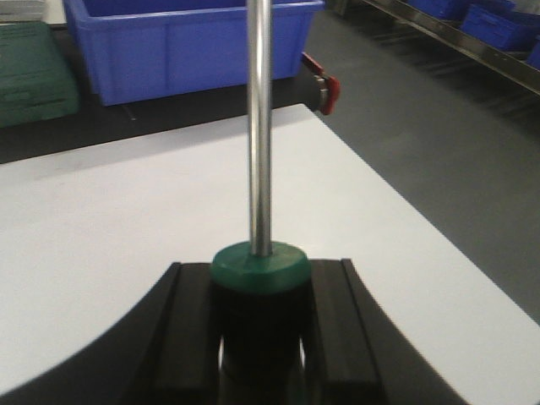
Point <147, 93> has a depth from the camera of 800 mm.
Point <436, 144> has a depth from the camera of 2297 mm.
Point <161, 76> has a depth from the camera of 788 mm.
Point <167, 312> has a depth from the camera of 89 mm.
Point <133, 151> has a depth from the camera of 762 mm.
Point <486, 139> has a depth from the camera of 2400 mm.
